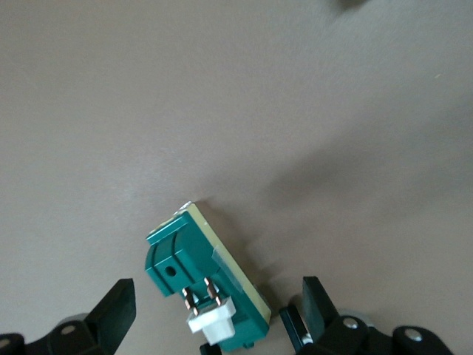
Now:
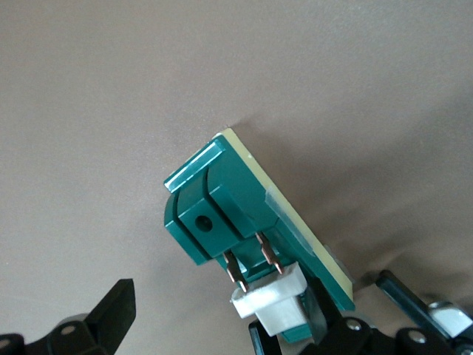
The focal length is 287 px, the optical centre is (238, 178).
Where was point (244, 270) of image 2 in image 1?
[197, 300]
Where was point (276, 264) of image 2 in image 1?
[216, 297]
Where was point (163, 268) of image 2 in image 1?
[141, 293]
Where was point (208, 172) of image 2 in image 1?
[176, 237]
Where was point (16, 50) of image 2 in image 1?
[45, 132]
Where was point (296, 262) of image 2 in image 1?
[230, 297]
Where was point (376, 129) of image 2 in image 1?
[285, 214]
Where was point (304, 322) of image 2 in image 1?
[231, 335]
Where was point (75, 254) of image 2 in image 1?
[72, 278]
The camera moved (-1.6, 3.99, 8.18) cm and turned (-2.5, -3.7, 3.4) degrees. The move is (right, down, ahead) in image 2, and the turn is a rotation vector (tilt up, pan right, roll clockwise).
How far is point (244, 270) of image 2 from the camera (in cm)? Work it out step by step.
In image 1: (197, 300)
Lens distortion: small
Without the rotation = (197, 300) rotated by (2.5, 3.7, -3.4) degrees = (223, 286)
Parallax in x = 223 - 244 = -21 px
Pixels from centre = 223 - 238 = -15 px
Depth = (focal length · move right - pixels from centre · move ahead) / parallax = (287 · (-1.6) - (-15) · 8.18) / (-21) = (-459.2 - (-122.7)) / (-21) = -336.5 / (-21) = 16.0 cm
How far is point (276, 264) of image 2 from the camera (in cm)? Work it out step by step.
In image 1: (216, 297)
Lens distortion: small
Without the rotation = (216, 297) rotated by (2.5, 3.7, -3.4) degrees = (241, 283)
Parallax in x = 241 - 276 = -35 px
Pixels from centre = 241 - 238 = 3 px
Depth = (focal length · move right - pixels from centre · move ahead) / parallax = (287 · (-1.6) - 3 · 8.18) / (-35) = (-459.2 - 24.54) / (-35) = -483.74 / (-35) = 13.8 cm
